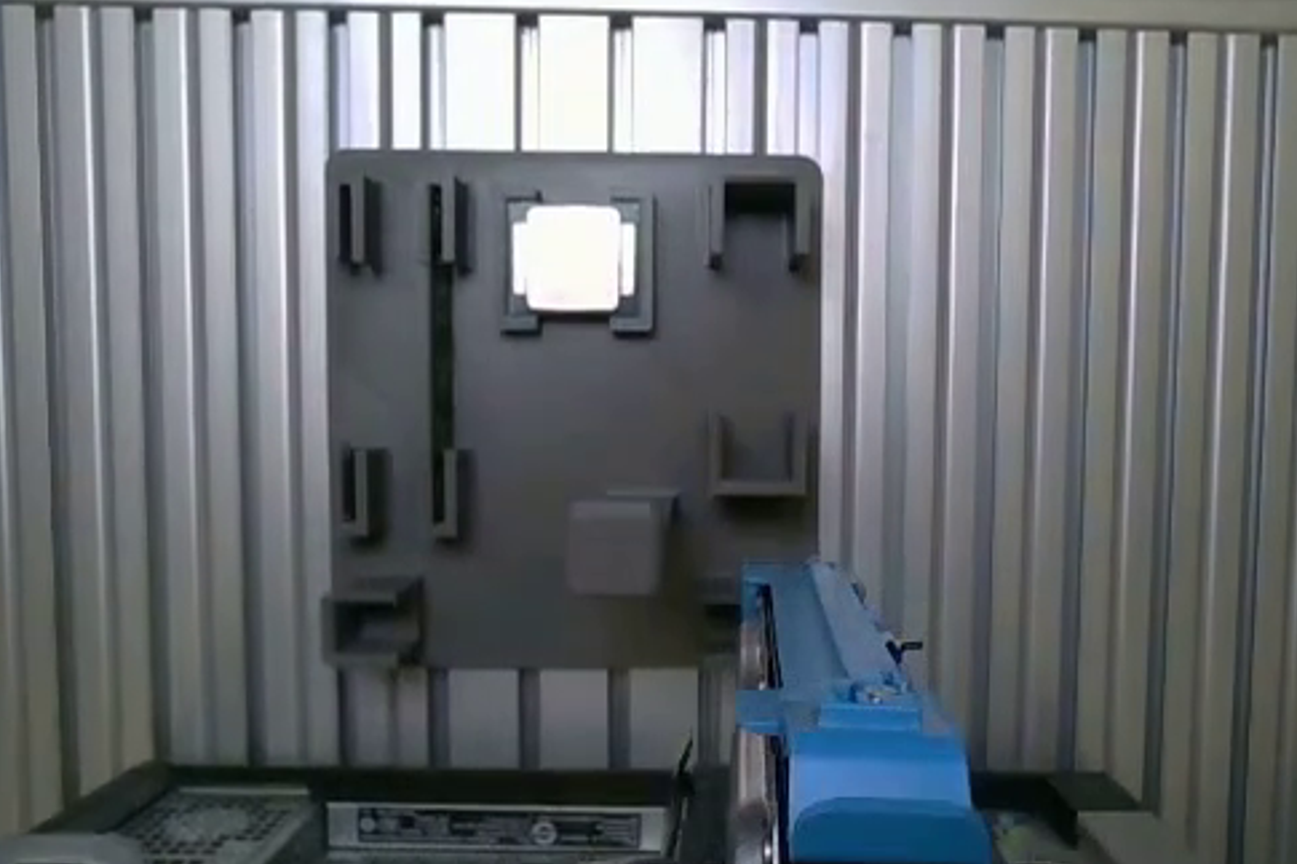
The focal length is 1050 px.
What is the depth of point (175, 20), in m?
0.432
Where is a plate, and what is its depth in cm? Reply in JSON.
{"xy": [578, 407], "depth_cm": 44.1}
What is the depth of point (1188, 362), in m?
0.457
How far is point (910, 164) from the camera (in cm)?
45.0
